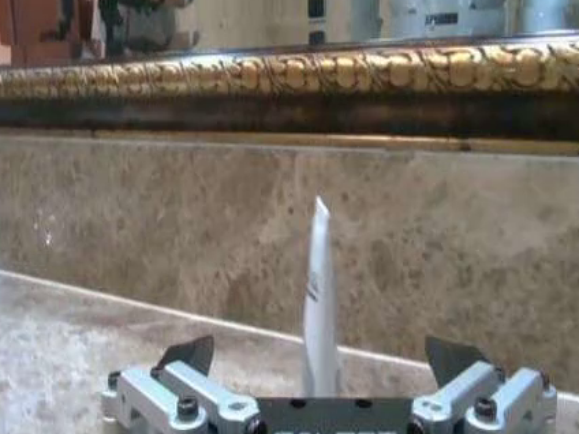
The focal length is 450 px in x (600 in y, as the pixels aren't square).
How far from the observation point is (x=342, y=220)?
1.138 ft

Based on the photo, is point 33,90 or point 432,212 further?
point 33,90

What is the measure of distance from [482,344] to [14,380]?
34.9cm

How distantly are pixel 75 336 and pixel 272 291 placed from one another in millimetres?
177

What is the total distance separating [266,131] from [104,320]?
0.673ft

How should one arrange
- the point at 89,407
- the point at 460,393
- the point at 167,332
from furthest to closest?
the point at 167,332 → the point at 89,407 → the point at 460,393

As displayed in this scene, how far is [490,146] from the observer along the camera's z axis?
297 millimetres

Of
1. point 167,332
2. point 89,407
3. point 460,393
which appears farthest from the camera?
point 167,332

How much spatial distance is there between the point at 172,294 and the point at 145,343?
0.05 metres

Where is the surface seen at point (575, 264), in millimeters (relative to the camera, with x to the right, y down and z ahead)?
(185, 23, 284)

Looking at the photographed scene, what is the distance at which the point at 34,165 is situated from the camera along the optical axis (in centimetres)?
48.3

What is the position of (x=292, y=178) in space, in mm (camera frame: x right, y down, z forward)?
(2, -24, 359)

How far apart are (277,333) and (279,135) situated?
0.13 metres

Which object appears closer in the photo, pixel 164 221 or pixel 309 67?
pixel 309 67

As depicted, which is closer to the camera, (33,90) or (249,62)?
(249,62)

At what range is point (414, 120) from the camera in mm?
313

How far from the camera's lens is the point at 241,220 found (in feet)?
1.26

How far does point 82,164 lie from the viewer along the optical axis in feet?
1.49

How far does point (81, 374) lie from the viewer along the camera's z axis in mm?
342

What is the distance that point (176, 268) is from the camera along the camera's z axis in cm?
42.1

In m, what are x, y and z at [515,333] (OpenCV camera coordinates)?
(0.156, 0.061, 0.306)

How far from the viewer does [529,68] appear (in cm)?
26.9

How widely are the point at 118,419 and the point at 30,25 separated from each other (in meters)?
2.48
